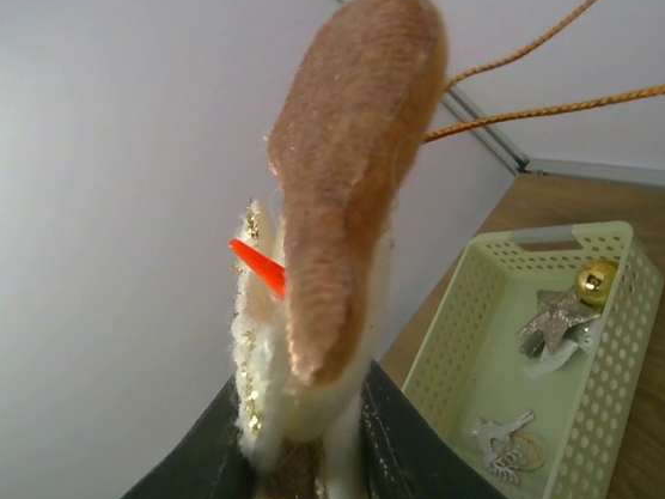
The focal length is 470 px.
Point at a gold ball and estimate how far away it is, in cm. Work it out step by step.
Position in the image: (595, 278)
Edge pixels: (586, 302), (600, 260)
Size in pixels = sqrt((600 - 586)**2 + (302 - 260)**2) = 44 px
Actual size ~ 4.7 cm
Distance from the camera = focal length * actual size / size in pixels = 470 * 4.7 / 44 = 50.2 cm
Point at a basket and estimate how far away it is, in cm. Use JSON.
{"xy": [467, 376], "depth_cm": 58.4}
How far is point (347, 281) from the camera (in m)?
0.06
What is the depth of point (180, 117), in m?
0.66
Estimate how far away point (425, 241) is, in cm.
80.4
